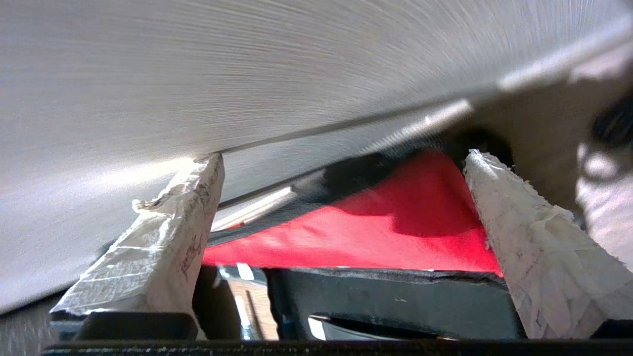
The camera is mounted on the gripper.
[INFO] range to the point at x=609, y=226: 13.0 in
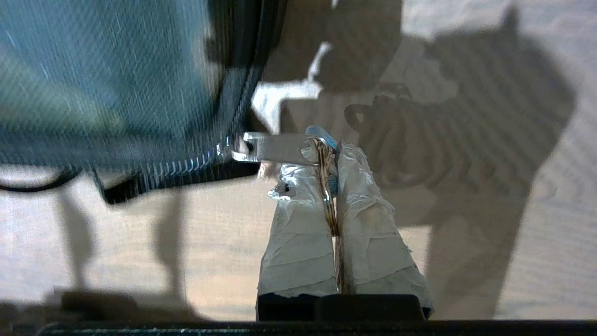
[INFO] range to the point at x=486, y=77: 9.2 in
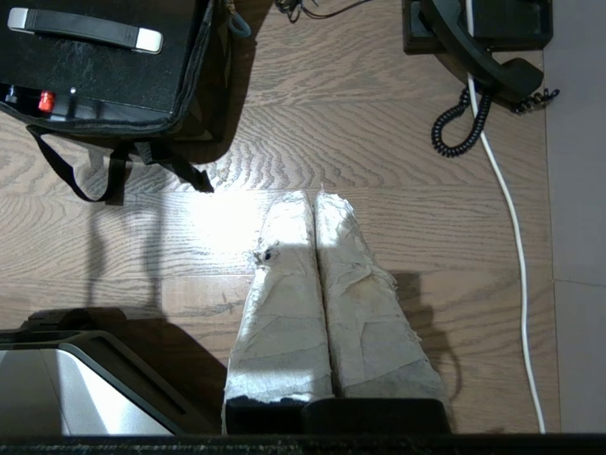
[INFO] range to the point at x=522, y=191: 25.3 in
